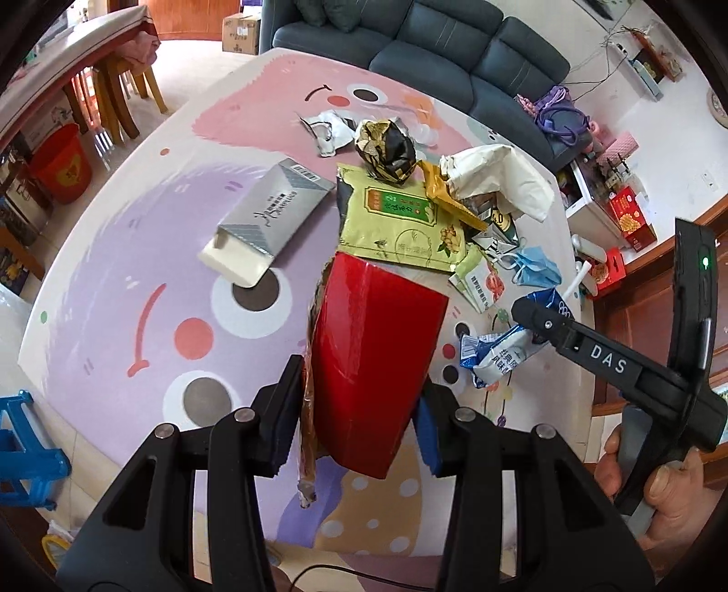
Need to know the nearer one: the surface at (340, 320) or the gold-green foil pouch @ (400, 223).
The surface at (340, 320).
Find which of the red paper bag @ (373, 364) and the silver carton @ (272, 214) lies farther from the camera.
The silver carton.
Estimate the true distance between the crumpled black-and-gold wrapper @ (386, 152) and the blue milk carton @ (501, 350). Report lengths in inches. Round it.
8 in.
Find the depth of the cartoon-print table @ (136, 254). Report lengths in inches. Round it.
8 in.
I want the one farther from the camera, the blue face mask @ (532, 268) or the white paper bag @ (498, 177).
The blue face mask.
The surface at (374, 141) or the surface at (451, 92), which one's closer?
The surface at (374, 141).
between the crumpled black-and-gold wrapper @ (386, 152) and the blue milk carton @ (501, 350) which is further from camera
The crumpled black-and-gold wrapper.
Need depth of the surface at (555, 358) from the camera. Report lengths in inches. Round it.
11 in.
